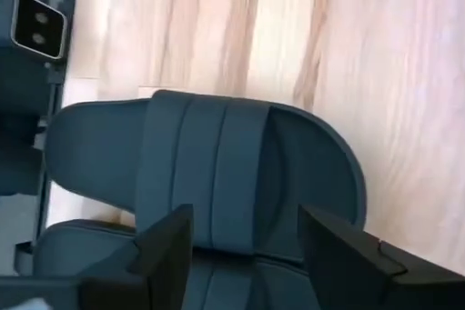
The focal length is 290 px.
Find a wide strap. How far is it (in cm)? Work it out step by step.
Location: (203, 128)
Edge pixels: (140, 165), (257, 177)
Span in pixels = √((257 − 140)² + (177 − 165)²) = 118 px
True span ≈ 6.3 cm
Distance from the camera = focal length × true span / span in pixels = 290 × 6.3 / 118 = 15.5 cm
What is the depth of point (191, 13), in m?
0.22
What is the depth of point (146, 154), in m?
0.16
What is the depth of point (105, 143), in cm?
22.2
